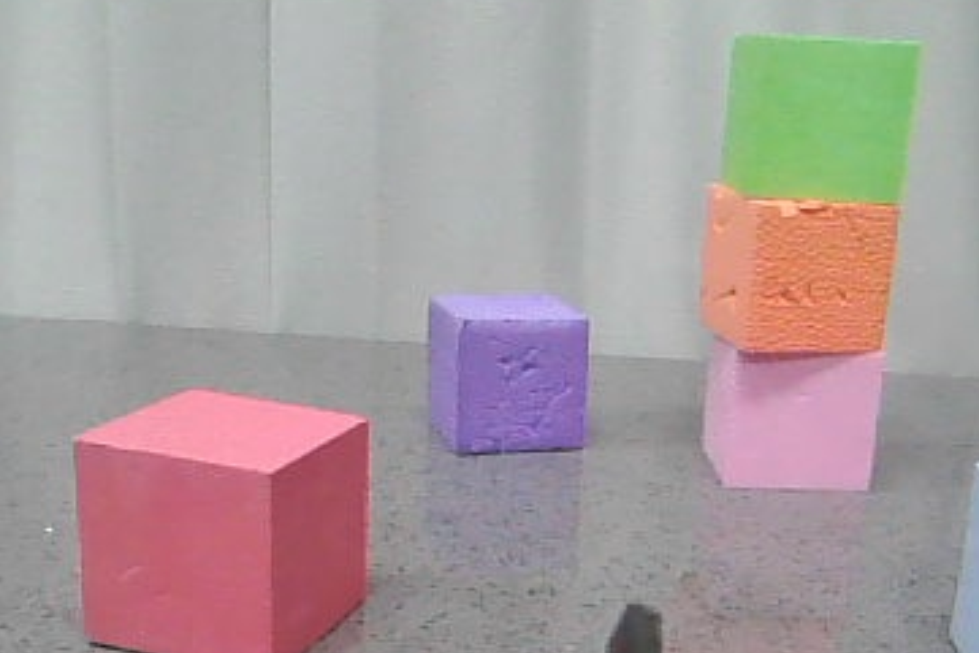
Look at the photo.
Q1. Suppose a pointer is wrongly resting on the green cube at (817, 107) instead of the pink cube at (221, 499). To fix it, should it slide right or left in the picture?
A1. left

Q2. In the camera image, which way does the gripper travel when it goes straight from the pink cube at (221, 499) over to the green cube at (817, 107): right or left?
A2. right

